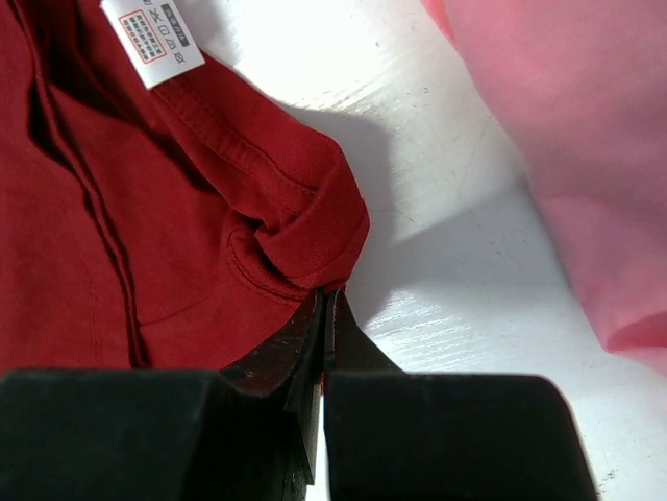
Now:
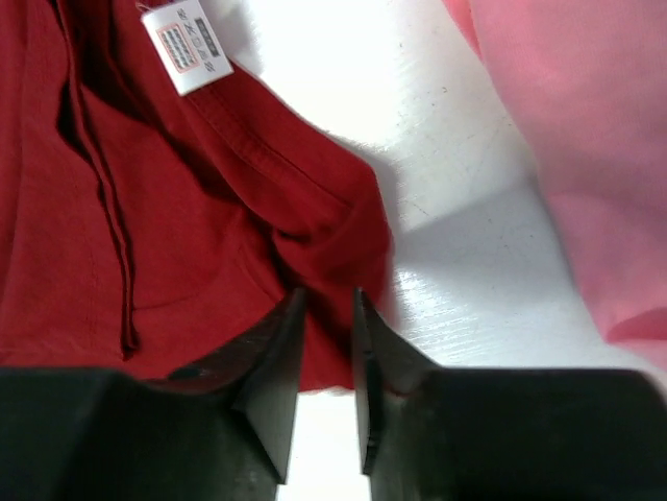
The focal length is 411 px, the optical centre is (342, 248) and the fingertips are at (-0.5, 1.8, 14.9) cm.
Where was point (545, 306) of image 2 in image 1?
[541, 313]
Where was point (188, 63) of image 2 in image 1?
[154, 53]
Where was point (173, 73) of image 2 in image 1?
[139, 65]
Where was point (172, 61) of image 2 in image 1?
[137, 51]
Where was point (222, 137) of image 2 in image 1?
[196, 133]
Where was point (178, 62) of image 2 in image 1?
[144, 52]
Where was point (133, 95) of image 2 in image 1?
[108, 92]
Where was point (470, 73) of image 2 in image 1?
[451, 73]
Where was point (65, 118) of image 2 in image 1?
[37, 124]
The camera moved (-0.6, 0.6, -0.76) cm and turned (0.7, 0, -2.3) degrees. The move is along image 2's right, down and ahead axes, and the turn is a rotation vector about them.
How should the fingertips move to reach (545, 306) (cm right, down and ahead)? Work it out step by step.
Same point in image 1: (541, 313)
Lens distortion: small
Corrected for the turn = (541, 313) rotated by (-0.7, 0, 2.3) degrees = (539, 326)
Disparity in y = 326 - 306 = 20 px
Pixels from centre = 326 - 248 = 78 px
Depth = (focal length · move down - pixels from centre · move ahead) / disparity = (411 · 0.6 - 78 · (-0.76)) / 20 = (246.6 - (-59.28)) / 20 = 305.88 / 20 = 15.3 cm
Right of the camera = (x - centre x) · depth / focal length = (545 - 342) · 15.3 / 411 = 7.6 cm
Down from the camera = (y - centre y) · depth / focal length = (306 - 248) · 15.3 / 411 = 2.2 cm
Offset = (right, down, depth) - fingertips = (7.6, 2.2, 15.3) - (-0.5, 1.8, 14.9) = (8.1, 0.4, 0.4) cm
Between the fingers? no
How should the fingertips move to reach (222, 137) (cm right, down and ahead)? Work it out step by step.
Same point in image 1: (196, 133)
Lens distortion: small
Corrected for the turn = (196, 133) rotated by (-0.7, 0, 2.3) degrees = (201, 133)
Disparity in x = 201 - 222 = -21 px
Pixels from centre = 201 - 342 = -141 px
Depth = (focal length · move right - pixels from centre · move ahead) / disparity = (411 · (-0.6) - (-141) · (-0.76)) / (-21) = (-246.6 - 107.16) / (-21) = -353.76 / (-21) = 16.8 cm
Right of the camera = (x - centre x) · depth / focal length = (222 - 342) · 16.8 / 411 = -4.9 cm
Down from the camera = (y - centre y) · depth / focal length = (137 - 248) · 16.8 / 411 = -4.5 cm
Offset = (right, down, depth) - fingertips = (-4.9, -4.5, 16.8) - (-0.5, 1.8, 14.9) = (-4.4, -6.3, 1.9) cm
Between the fingers? no
